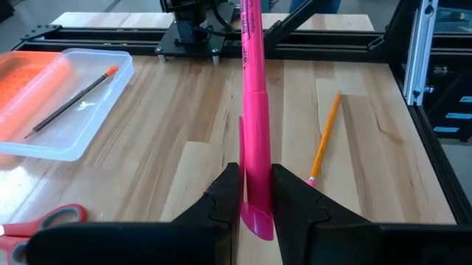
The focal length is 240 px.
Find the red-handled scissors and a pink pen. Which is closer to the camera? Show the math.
Red-handled scissors: at (17, 232), depth ≈ 25.8 cm
Pink pen: at (256, 209), depth ≈ 9.4 cm
Comparison: 9.4 < 25.8
Closer: pink pen
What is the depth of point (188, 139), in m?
0.341
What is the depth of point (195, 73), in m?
0.436
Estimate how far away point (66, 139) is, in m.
0.353
